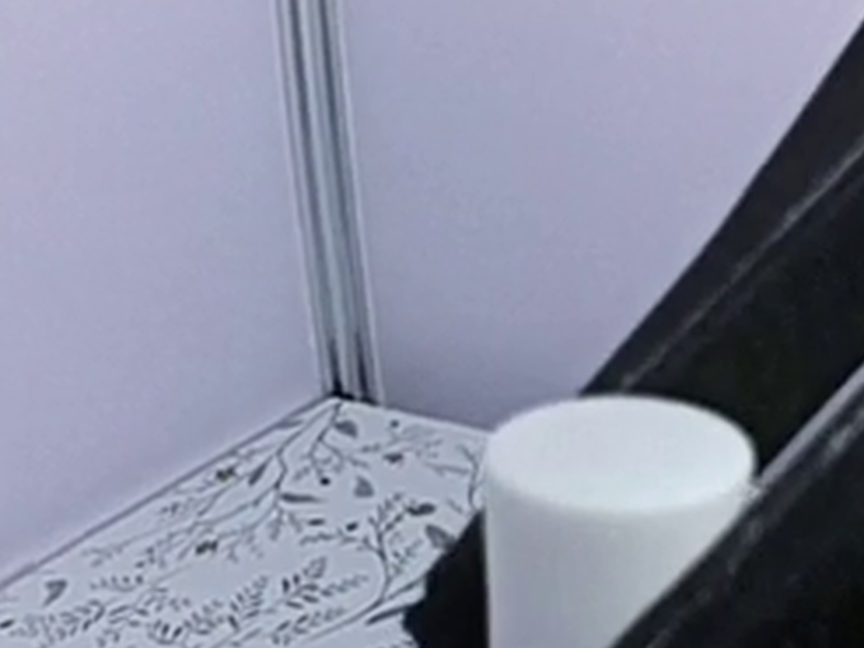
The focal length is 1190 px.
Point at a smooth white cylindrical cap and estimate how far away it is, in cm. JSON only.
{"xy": [610, 488], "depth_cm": 6.6}
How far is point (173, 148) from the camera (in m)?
0.718
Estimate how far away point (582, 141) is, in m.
0.729
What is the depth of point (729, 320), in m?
0.081
